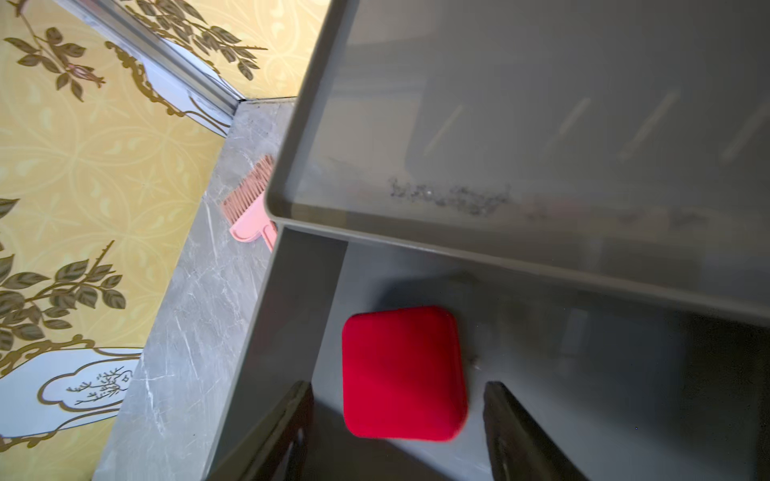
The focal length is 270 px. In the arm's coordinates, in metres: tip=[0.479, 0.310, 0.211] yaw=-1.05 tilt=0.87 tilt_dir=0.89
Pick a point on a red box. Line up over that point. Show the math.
Red box: pixel (402, 375)
Where the gripper would land: (412, 388)
Gap right in the picture ≈ -0.004 m
Gap up in the picture ≈ 0.005 m
Picture right, in the arm's axes = (cos(yaw), sin(yaw)) = (cos(-1.05), sin(-1.05)) = (0.498, -0.867)
Picture up, in the arm's axes = (-sin(yaw), cos(yaw)) = (0.867, 0.498)
Move = gap right * picture right + gap up * picture up = -0.004 * (0.498, -0.867) + 0.005 * (0.867, 0.498) = (0.002, 0.006) m
Goal = tip + move = (0.479, 0.310) + (0.002, 0.006) = (0.481, 0.316) m
Distance to move = sqrt(0.002^2 + 0.006^2) = 0.006 m
Lined up to begin with (within 0.02 m)? 0.006 < 0.02, so yes
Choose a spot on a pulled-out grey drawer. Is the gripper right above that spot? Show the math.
Pulled-out grey drawer: pixel (291, 317)
Where the gripper would land: (412, 388)
Gap right in the picture ≈ -0.068 m
Gap up in the picture ≈ 0.029 m
Picture right, in the arm's axes = (cos(yaw), sin(yaw)) = (cos(-1.05), sin(-1.05)) = (0.498, -0.867)
Picture up, in the arm's axes = (-sin(yaw), cos(yaw)) = (0.867, 0.498)
Move = gap right * picture right + gap up * picture up = -0.068 * (0.498, -0.867) + 0.029 * (0.867, 0.498) = (-0.009, 0.073) m
Goal = tip + move = (0.479, 0.310) + (-0.009, 0.073) = (0.470, 0.383) m
Distance to move = sqrt((-0.009)^2 + 0.073^2) = 0.074 m
Lined up (within 0.02 m)? 0.074 >= 0.02, so no
